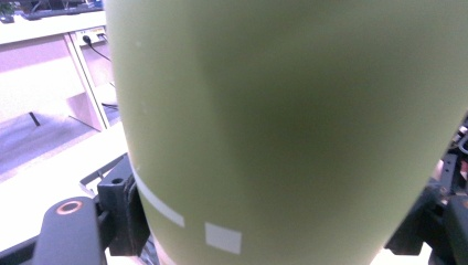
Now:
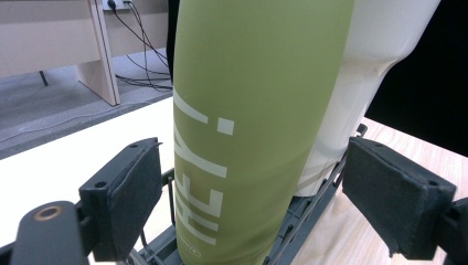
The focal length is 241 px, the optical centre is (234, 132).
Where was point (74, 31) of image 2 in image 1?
[56, 70]
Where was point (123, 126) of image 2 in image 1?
[103, 140]
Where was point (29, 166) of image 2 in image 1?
[30, 182]
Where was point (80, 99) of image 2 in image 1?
[72, 133]
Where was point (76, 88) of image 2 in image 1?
[67, 123]
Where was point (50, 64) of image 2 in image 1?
[38, 104]
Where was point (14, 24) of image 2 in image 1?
[0, 74]
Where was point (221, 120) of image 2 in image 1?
moved
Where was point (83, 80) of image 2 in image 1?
[72, 114]
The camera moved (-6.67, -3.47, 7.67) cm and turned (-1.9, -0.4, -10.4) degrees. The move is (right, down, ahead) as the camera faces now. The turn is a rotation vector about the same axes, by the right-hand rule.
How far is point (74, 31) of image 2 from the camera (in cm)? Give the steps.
Same point in image 1: (56, 70)
Lens distortion: small
Without the rotation = (56, 70) rotated by (1.9, 0.4, 10.4) degrees = (71, 30)
Parallax in x = 71 − 74 = -3 px, too small to triangulate
Depth by eye ≈ 124.0 cm
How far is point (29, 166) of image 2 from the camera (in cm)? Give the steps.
Same point in image 1: (30, 182)
Lens distortion: small
Without the rotation = (30, 182) rotated by (1.9, 0.4, 10.4) degrees = (29, 136)
Parallax in y = 136 − 166 = -30 px
Pixels from centre = 136 − 132 = 4 px
Depth = (focal length × move down − pixels from centre × move ahead) / parallax = (241 × (-3.47) − 4 × 7.67) / (-30) = (-836.27 − 30.68) / (-30) = -866.95 / (-30) = 28.9 cm
